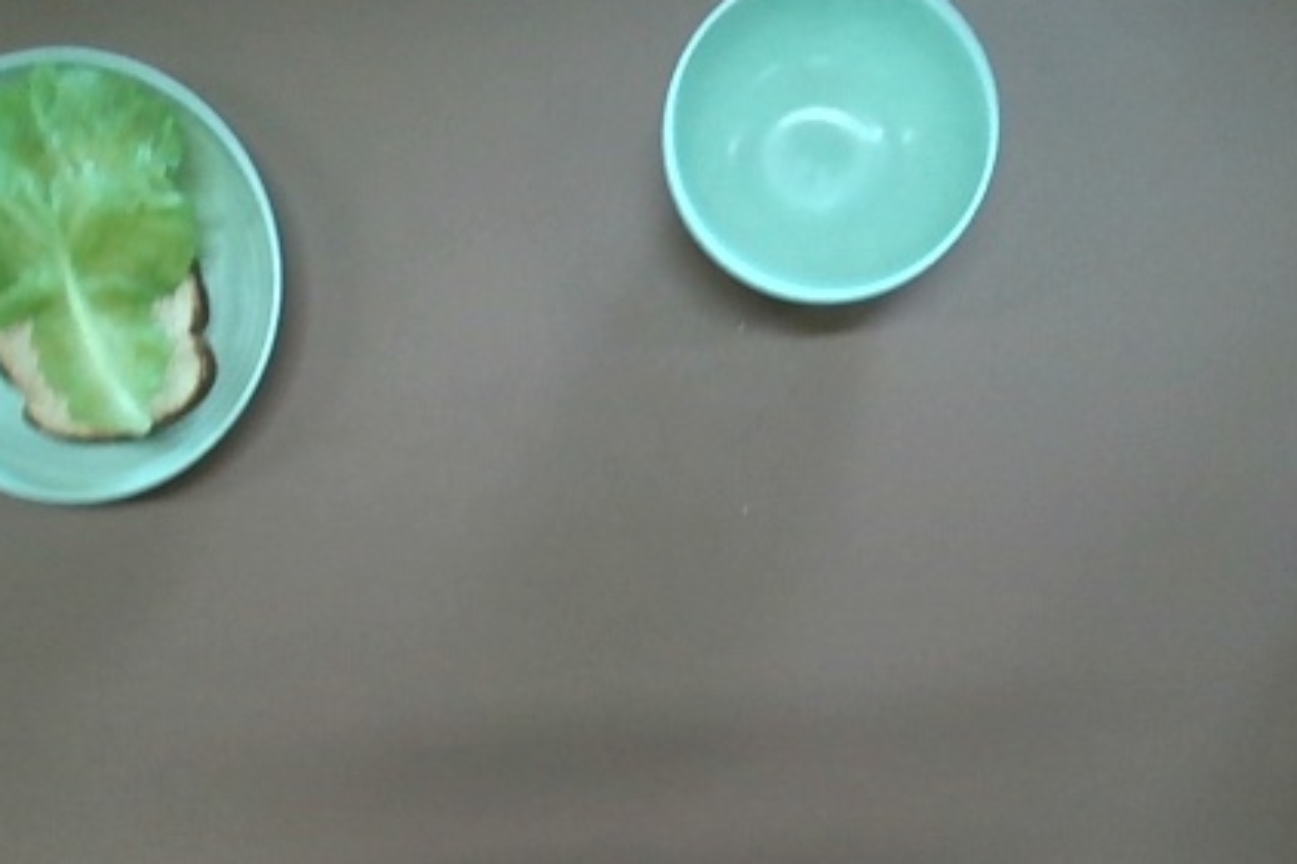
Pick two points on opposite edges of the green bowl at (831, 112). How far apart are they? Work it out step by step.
Physical size ~ 13.5 cm
Opposite edges: (662, 130), (997, 130)
Size in pixels = 997 - 662 = 335 px
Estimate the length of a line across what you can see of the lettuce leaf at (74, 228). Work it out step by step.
Physical size ~ 16.6 cm
Opposite edges: (44, 70), (114, 435)
Size in pixels = sqrt((114 - 44)**2 + (435 - 70)**2) = 372 px
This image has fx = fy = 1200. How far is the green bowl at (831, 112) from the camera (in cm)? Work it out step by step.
Depth = focal length * physical size / size in pixels = 1200 * 13.5 / 335 = 48.4 cm
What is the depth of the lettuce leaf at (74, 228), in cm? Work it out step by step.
Depth = focal length * physical size / size in pixels = 1200 * 16.6 / 372 = 53.5 cm
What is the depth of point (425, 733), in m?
0.57
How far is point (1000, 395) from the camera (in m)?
0.54
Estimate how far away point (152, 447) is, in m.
0.55
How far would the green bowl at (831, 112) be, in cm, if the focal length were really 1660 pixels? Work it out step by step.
Depth = focal length * physical size / size in pixels = 1660 * 13.5 / 335 = 66.9 cm
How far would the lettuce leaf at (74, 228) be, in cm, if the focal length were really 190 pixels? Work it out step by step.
Depth = focal length * physical size / size in pixels = 190 * 16.6 / 372 = 8.5 cm
